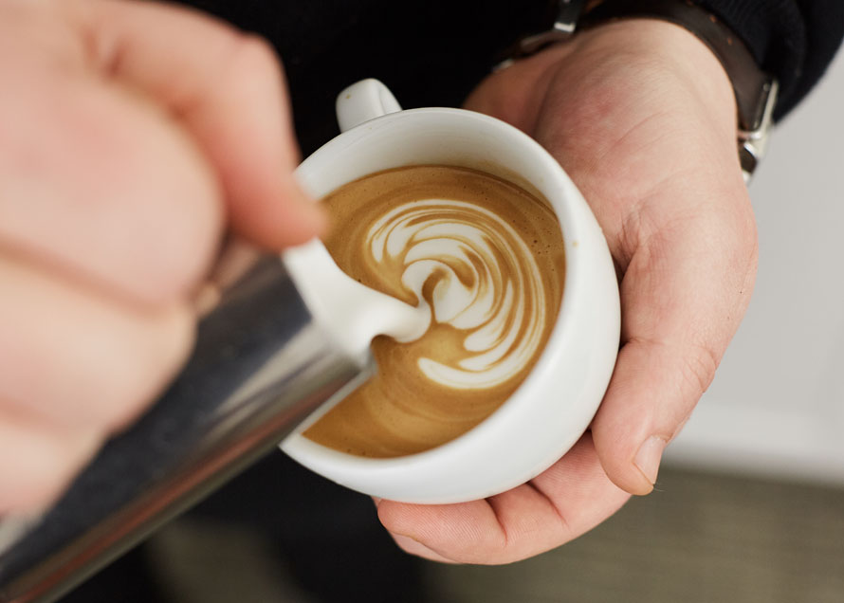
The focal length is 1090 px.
Estimate, in the real 3D scene, the distance from the white cup at x=569, y=338 to point x=476, y=460. Tell me briefly. -> The white cup at x=569, y=338 and point x=476, y=460 are 3.6 centimeters apart.
Estimate how far from the lens the white cup at x=569, y=338 is. Tell me briefly. -> The depth of the white cup at x=569, y=338 is 25.3 centimeters.
Which is at less depth: point x=595, y=288 or point x=253, y=131? Answer in a sentence. -> Of point x=253, y=131 and point x=595, y=288, the one nearer the lens is point x=253, y=131.
What distance separates point x=105, y=206 from the camera? Tell me briefly. -> The camera is separated from point x=105, y=206 by 18.2 centimeters.
Work out how far point x=476, y=460 is from the camera's viewpoint. Answer in a sentence. -> The distance between the camera and point x=476, y=460 comes out to 25.6 centimeters.
Give an estimate of the distance between point x=253, y=131 and point x=105, y=206. Answer in a sentence. -> Measured point to point, point x=253, y=131 and point x=105, y=206 are 3.1 centimeters apart.
